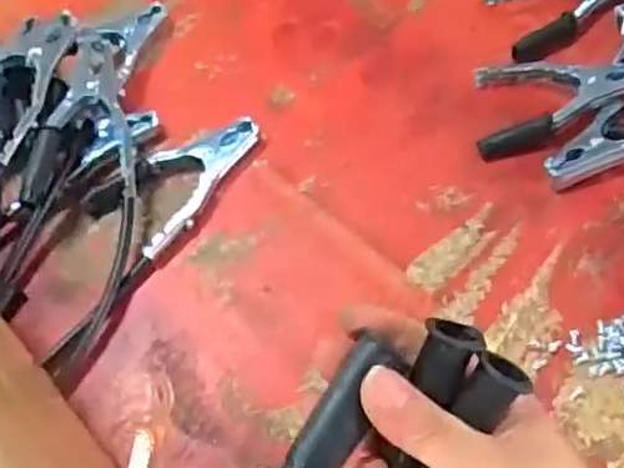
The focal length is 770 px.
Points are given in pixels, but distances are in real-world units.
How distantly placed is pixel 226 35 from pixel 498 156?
0.27 m

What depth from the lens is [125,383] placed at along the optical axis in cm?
57.3

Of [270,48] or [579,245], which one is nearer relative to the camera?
[579,245]

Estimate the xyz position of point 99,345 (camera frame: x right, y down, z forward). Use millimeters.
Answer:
(-155, 81, 582)

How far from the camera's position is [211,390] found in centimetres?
57.1

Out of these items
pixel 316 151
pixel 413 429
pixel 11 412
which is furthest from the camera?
pixel 316 151

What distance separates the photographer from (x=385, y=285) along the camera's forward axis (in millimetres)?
583

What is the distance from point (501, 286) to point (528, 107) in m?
0.16

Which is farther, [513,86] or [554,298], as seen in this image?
[513,86]

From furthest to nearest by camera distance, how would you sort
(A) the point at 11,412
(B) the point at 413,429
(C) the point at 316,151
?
(C) the point at 316,151
(A) the point at 11,412
(B) the point at 413,429

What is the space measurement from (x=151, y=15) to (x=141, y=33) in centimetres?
2.3

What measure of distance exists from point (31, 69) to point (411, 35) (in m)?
0.32

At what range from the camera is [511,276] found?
581mm

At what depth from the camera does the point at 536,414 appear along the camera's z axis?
287 millimetres

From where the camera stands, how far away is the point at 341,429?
266mm

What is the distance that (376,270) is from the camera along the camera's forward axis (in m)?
0.59

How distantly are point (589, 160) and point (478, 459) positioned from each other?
0.40 metres

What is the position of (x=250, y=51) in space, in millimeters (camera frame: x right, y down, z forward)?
(-55, -163, 690)

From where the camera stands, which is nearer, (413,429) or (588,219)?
(413,429)

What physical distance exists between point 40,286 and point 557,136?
42.5 centimetres

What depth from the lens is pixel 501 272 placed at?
58.3cm

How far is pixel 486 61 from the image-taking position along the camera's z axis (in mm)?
668

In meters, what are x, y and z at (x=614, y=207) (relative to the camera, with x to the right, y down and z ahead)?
(0.244, -0.021, 0.606)
